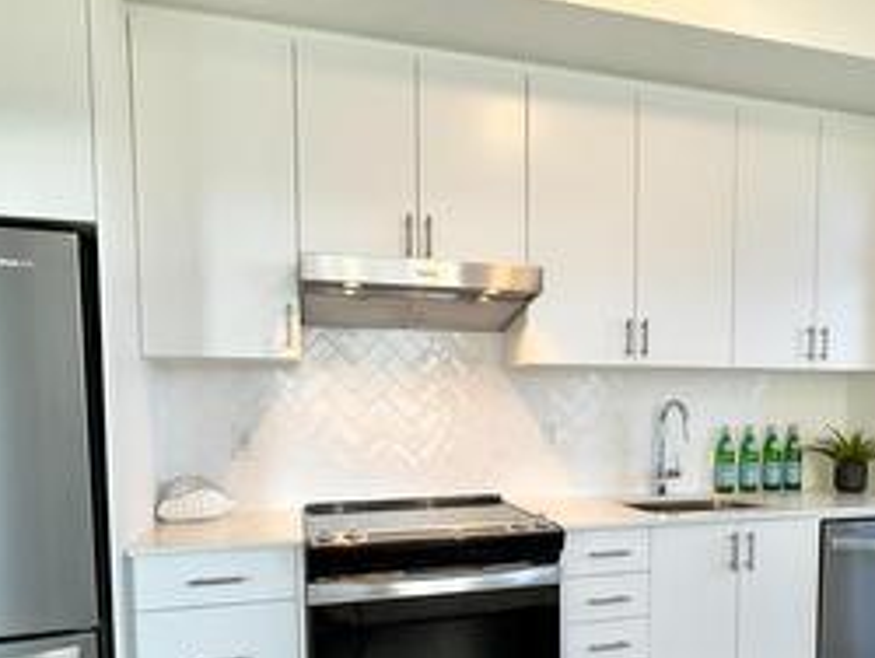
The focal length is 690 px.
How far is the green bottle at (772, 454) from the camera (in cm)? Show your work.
Opposite edges: (772, 425), (771, 492)
Physical size ≈ 31.6 cm
Size in pixels = √((772 − 771)² + (492 − 425)²) = 67 px
Depth = focal length × physical size ÷ size in pixels = 690 × 31.6 ÷ 67 = 325.4 cm
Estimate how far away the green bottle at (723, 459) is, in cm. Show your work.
Opposite edges: (725, 425), (724, 494)
Physical size ≈ 32.0 cm
Size in pixels = √((725 − 724)² + (494 − 425)²) = 69 px
Depth = focal length × physical size ÷ size in pixels = 690 × 32.0 ÷ 69 = 320.0 cm
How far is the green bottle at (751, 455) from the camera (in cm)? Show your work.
Opposite edges: (749, 425), (749, 493)
Physical size ≈ 31.9 cm
Size in pixels = 493 − 425 = 68 px
Depth = focal length × physical size ÷ size in pixels = 690 × 31.9 ÷ 68 = 323.7 cm
